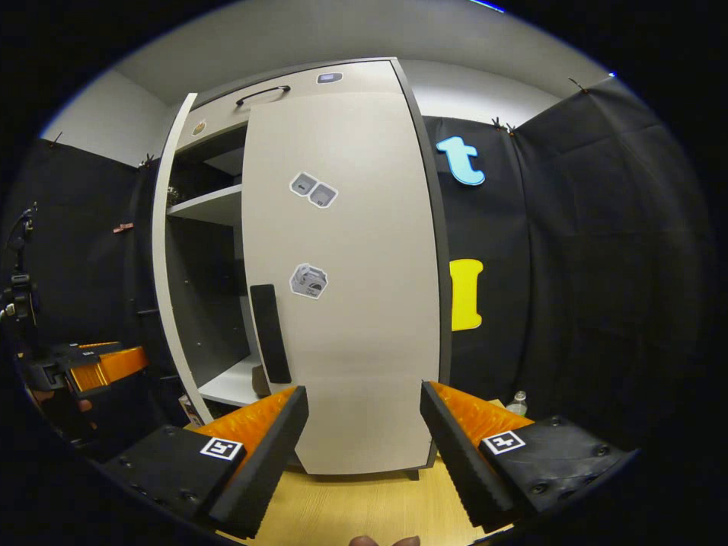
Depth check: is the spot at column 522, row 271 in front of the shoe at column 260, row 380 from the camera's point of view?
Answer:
no
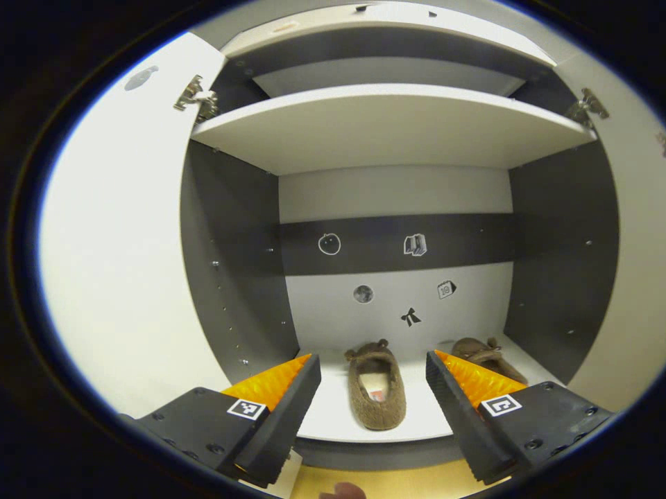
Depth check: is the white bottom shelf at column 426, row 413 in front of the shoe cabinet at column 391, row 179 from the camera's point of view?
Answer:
yes
